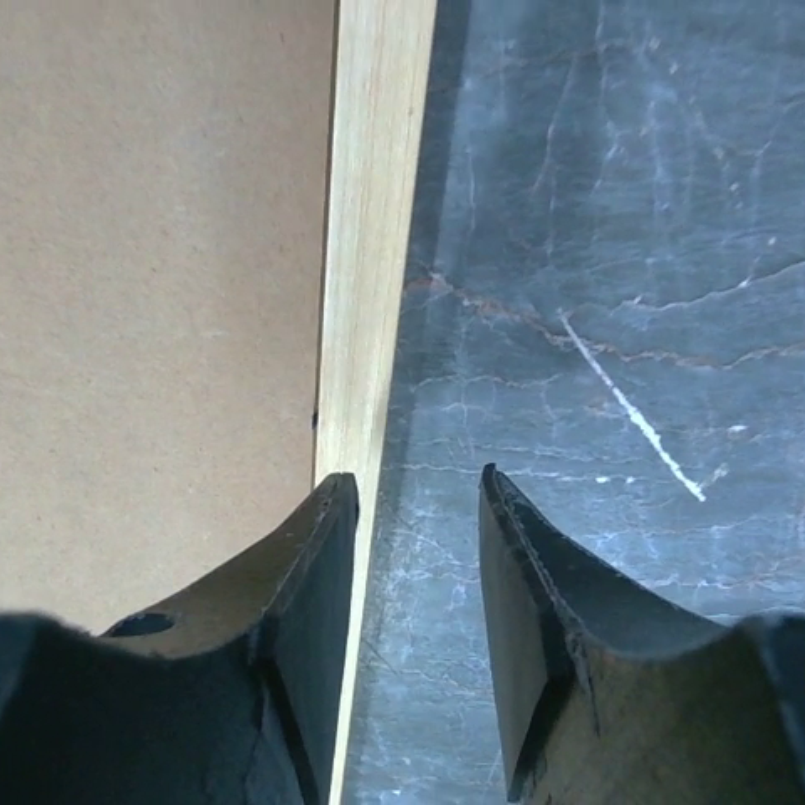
To grasp the brown backing board at <20, 175>, the jaws have to slide left.
The straight-line distance between the gripper tips and the wood strip at <394, 88> is 8 cm.
The z-distance from the camera to the brown backing board at <20, 175> is 14 cm.
